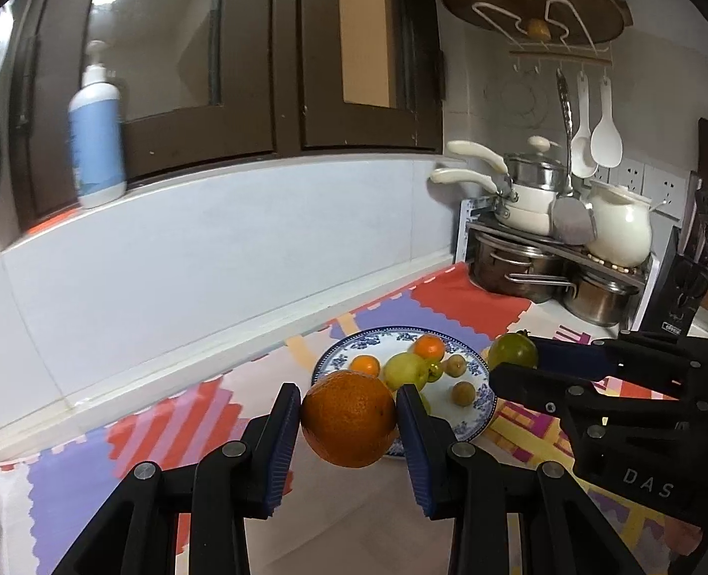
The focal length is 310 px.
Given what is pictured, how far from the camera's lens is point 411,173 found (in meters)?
0.49

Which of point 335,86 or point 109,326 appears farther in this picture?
point 335,86

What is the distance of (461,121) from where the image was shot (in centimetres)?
56.5

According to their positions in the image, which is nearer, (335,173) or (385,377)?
(385,377)

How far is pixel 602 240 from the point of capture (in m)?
0.38

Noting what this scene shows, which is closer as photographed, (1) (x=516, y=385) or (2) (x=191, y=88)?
(1) (x=516, y=385)

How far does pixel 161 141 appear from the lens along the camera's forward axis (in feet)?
0.95

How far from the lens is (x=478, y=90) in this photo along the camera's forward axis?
522 millimetres

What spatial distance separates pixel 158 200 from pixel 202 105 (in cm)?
15.7

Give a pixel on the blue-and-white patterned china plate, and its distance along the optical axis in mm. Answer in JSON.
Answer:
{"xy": [477, 412], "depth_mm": 294}

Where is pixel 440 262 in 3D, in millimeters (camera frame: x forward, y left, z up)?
(606, -174, 51)

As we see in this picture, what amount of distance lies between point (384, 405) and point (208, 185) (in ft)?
0.96

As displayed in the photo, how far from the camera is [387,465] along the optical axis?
0.25 metres

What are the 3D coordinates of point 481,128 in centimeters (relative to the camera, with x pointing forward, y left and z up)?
(57.5, -27.9, 35.6)

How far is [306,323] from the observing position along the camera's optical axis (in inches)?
16.80

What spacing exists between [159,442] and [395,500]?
0.26 m

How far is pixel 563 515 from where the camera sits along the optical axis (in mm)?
43

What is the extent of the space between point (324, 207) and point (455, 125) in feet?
1.31
